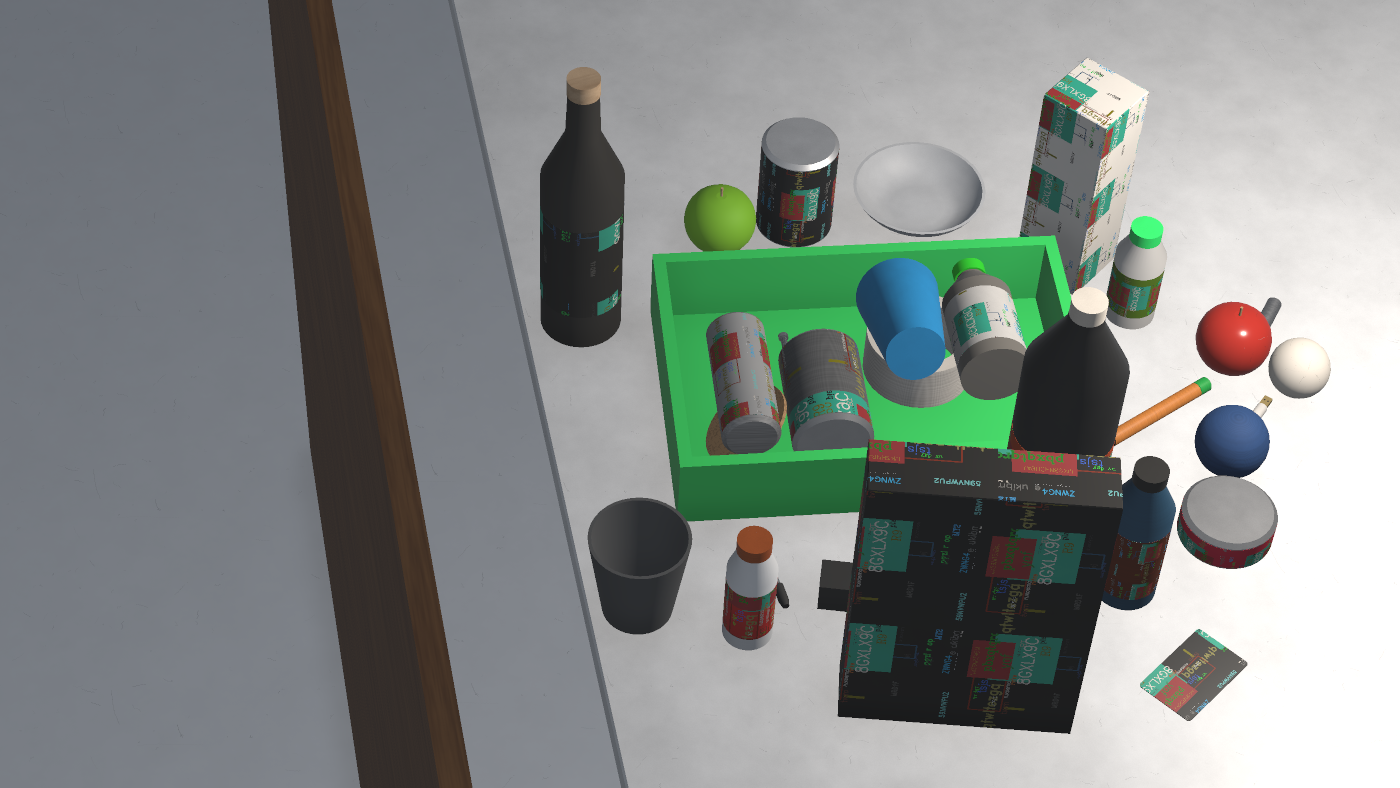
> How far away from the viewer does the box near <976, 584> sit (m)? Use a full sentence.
The picture puts the box near <976, 584> at a depth of 2.25 m.
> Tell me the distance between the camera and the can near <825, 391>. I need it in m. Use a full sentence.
Relative to the camera, the can near <825, 391> sits at a depth of 2.54 m.
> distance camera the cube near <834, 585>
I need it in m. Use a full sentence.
From the lens, the cube near <834, 585> is about 2.45 m away.
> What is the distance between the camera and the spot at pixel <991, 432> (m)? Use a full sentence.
The picture puts the spot at pixel <991, 432> at a depth of 2.61 m.
